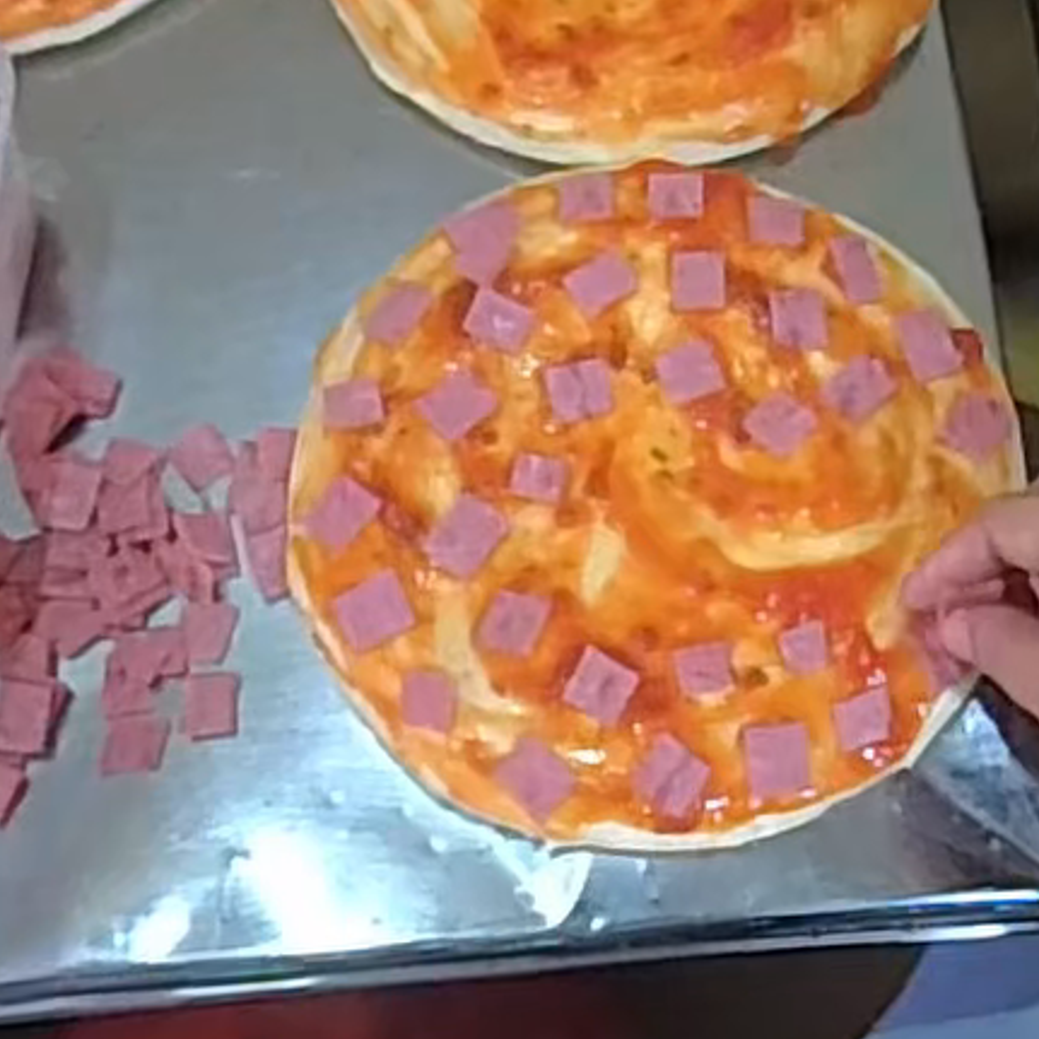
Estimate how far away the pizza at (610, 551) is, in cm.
43.1
